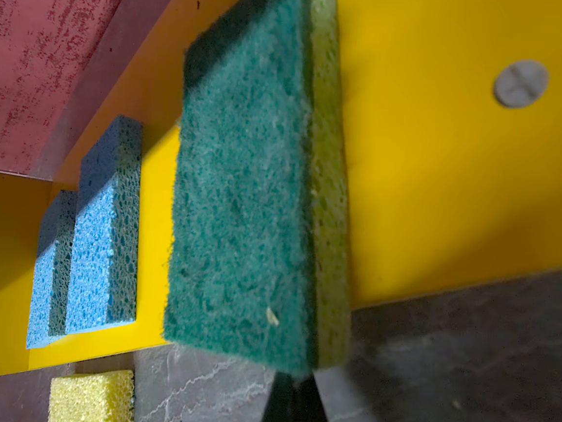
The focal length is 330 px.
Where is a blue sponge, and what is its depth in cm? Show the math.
Location: (101, 300)
Edges: (99, 328), (115, 119)
Size in pixels = sqrt((115 - 99)^2 + (328 - 119)^2) = 210 px
Actual size: about 11.7 cm
Depth = focal length * actual size / size in pixels = 330 * 11.7 / 210 = 18.4 cm
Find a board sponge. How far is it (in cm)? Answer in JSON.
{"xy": [257, 271], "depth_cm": 9.1}
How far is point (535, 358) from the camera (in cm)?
7.1
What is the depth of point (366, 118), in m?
0.096
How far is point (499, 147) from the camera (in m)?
0.071
